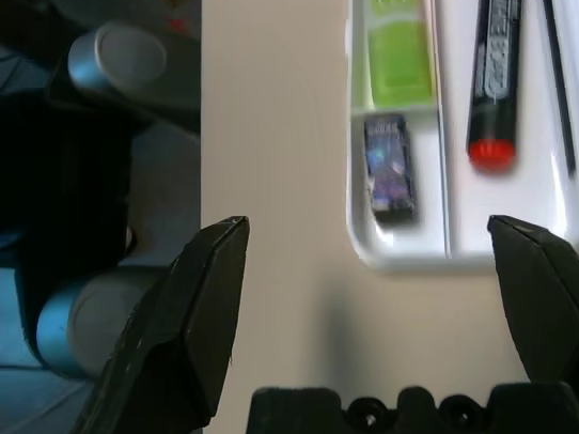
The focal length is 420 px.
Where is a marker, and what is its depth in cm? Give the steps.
Position in the image: (493, 132)
Endpoints: (476, 60), (519, 62)
Size in the image = sqrt((519 - 476)^2 + (62 - 60)^2) = 43 px
True size: about 1.5 cm
Depth = focal length * true size / size in the image = 420 * 1.5 / 43 = 14.7 cm
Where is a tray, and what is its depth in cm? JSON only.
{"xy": [456, 199], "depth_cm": 15.7}
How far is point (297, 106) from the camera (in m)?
0.192
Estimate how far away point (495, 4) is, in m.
0.162
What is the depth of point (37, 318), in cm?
32.1
